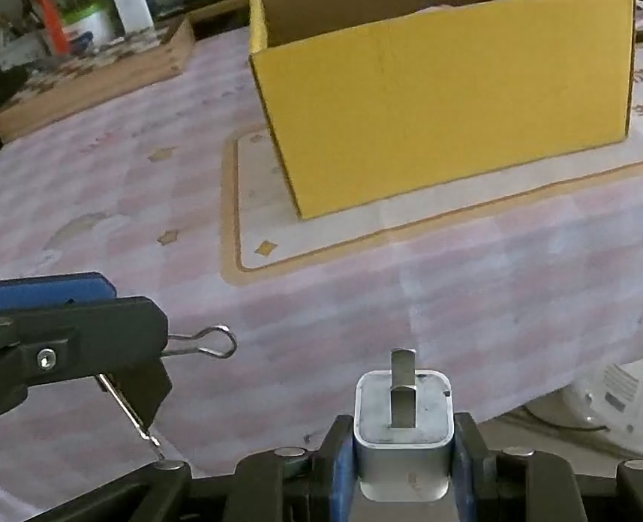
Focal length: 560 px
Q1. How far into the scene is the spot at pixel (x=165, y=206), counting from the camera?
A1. 42.6 cm

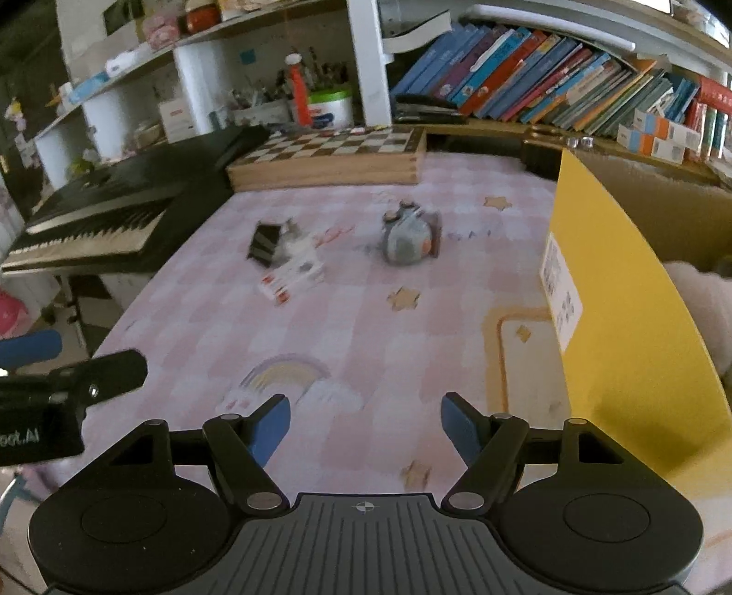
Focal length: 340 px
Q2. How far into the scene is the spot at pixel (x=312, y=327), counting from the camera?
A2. 26.4 cm

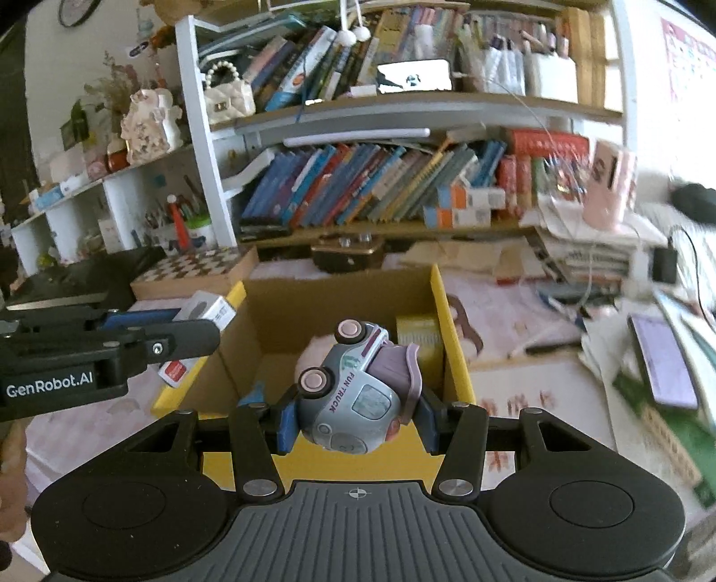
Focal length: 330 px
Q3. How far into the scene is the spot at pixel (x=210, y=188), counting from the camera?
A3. 65.5 cm

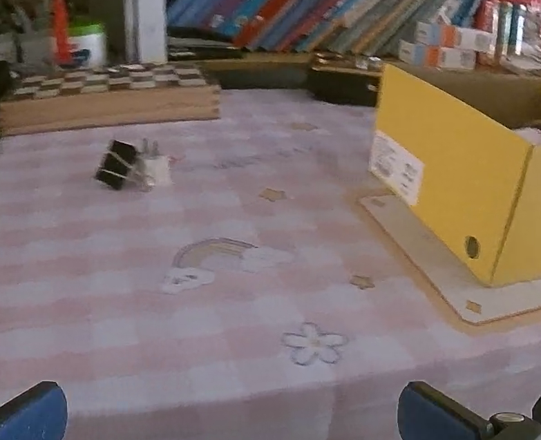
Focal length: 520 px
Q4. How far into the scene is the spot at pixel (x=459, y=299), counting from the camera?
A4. 35.6 cm

